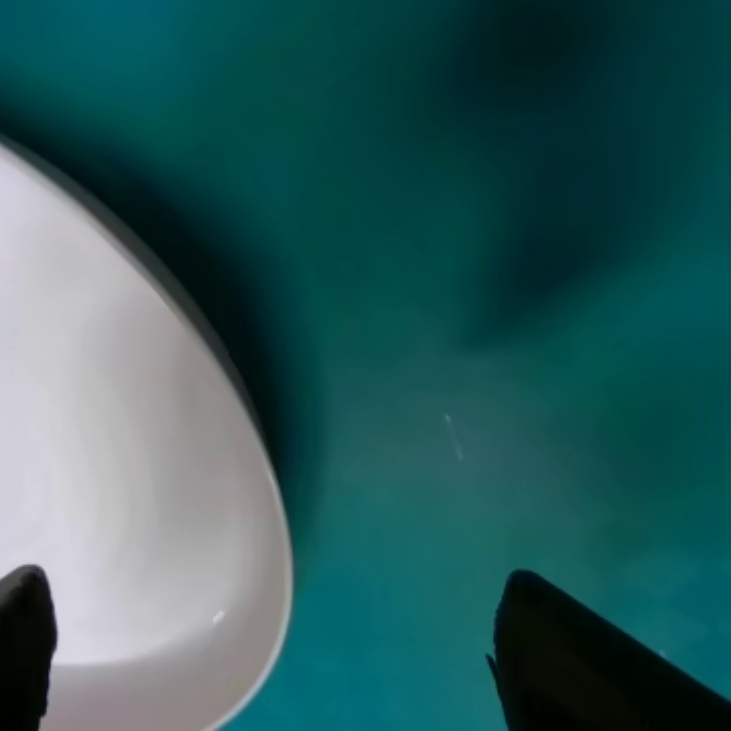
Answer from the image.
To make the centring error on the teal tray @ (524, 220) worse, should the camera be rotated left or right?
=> Left
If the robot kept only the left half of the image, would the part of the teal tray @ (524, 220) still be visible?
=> No
